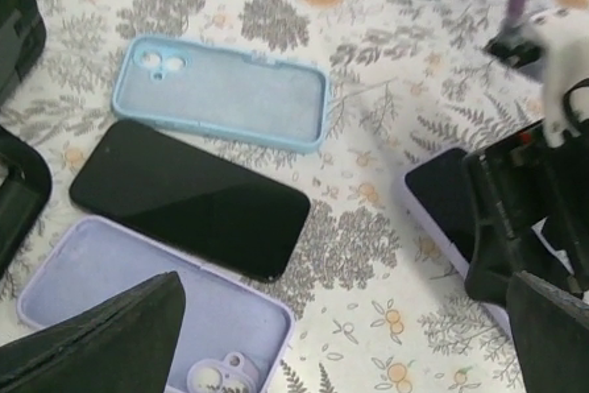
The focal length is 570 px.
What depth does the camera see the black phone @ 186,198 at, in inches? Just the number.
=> 14.7
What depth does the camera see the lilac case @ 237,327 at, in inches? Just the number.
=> 13.7
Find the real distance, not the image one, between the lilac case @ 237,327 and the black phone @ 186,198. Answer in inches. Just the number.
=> 3.6
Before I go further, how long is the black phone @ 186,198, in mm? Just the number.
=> 146
